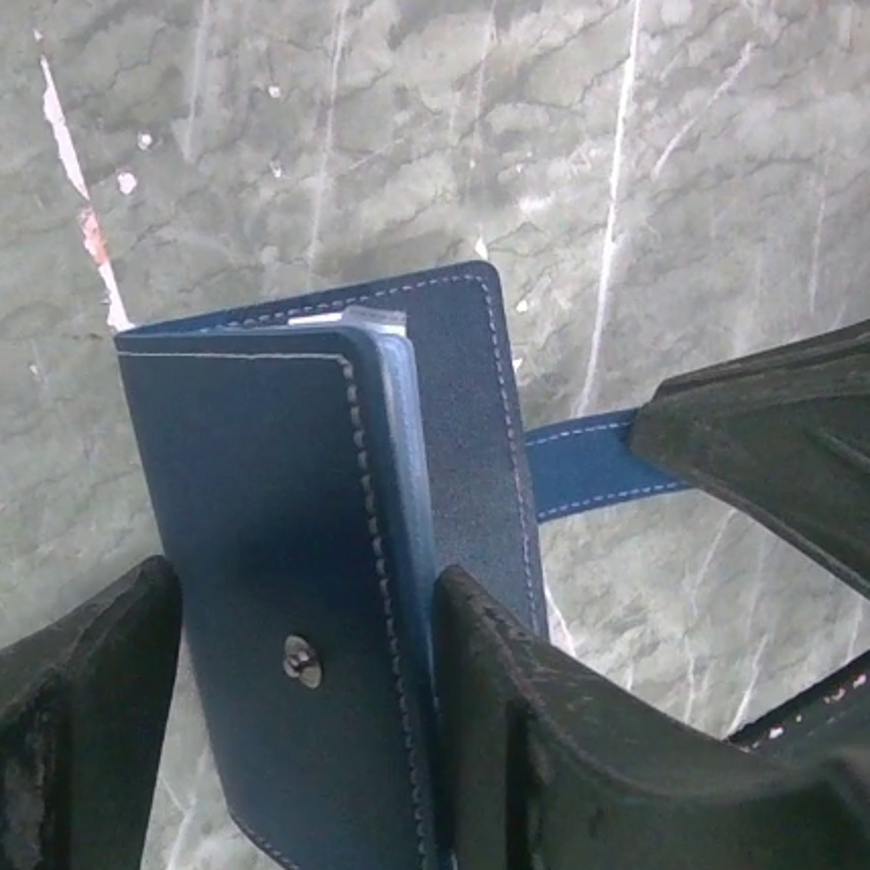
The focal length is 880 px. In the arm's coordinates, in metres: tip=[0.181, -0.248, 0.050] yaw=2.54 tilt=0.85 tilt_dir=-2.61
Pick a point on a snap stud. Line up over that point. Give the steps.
Snap stud: at (299, 663)
Spot straight below the gripper: (303, 578)
Offset right in the picture ≈ -0.003 m
Offset up in the picture ≈ -0.013 m
Picture right, in the arm's axes = (cos(yaw), sin(yaw)) = (cos(2.54), sin(2.54)) = (-0.824, 0.566)
Picture up, in the arm's axes = (-sin(yaw), cos(yaw)) = (-0.566, -0.824)
Move = offset right × picture right + offset up × picture up = -0.003 × (-0.824, 0.566) + (-0.013) × (-0.566, -0.824) = (0.010, 0.009) m
New position = tip + move = (0.181, -0.248) + (0.010, 0.009) = (0.191, -0.239) m
Length of the move = √(0.010² + 0.009²) = 0.013 m
Lined up before moving (within 0.02 m)? 0.013 < 0.02, so yes
